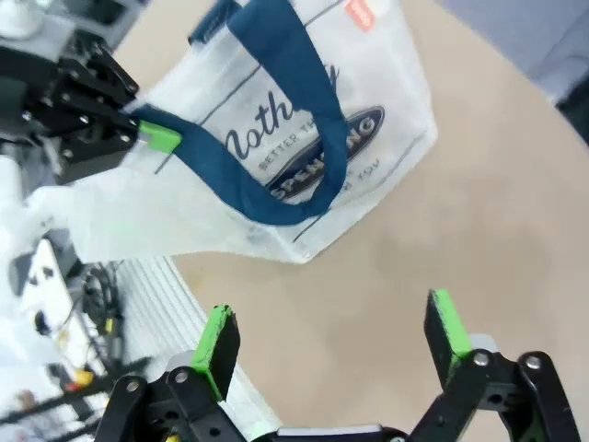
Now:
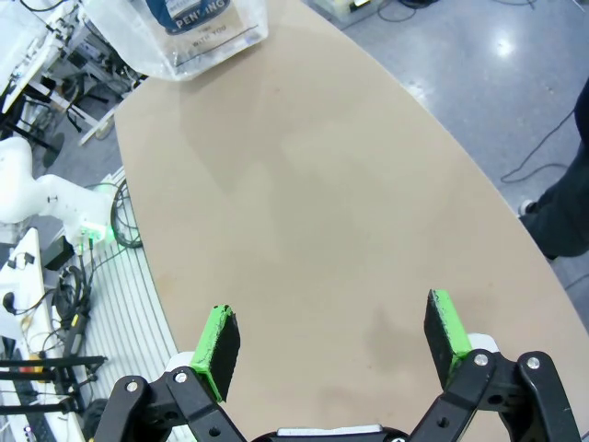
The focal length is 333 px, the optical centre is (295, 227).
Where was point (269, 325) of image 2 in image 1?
[322, 311]
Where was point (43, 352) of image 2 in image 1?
[88, 364]
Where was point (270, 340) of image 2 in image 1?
[326, 327]
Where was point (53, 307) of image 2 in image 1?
[85, 314]
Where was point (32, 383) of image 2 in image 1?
[86, 400]
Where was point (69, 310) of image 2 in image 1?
[102, 315]
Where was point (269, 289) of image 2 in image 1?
[314, 270]
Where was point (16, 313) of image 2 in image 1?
[50, 332]
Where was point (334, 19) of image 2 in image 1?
out of view
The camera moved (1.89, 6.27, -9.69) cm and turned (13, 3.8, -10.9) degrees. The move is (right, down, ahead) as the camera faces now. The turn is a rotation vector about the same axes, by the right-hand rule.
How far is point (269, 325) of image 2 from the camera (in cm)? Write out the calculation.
Match in image 1: (322, 311)
Lens distortion: small
With the camera's turn undone = (322, 311) rotated by (-13, -3.8, 10.9) degrees = (276, 399)
Parallax in y = 399 - 325 = 74 px
Pixels from centre = 399 - 227 = 172 px
Depth = (focal length * move down - pixels from centre * move ahead) / parallax = (333 * 6.27 - 172 * (-9.69)) / 74 = (2087.91 - (-1666.68)) / 74 = 3754.59 / 74 = 50.7 cm
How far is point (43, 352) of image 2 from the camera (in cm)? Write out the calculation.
Match in image 1: (88, 364)
Lens distortion: too large to triangulate
Depth by eye ~ 73.0 cm
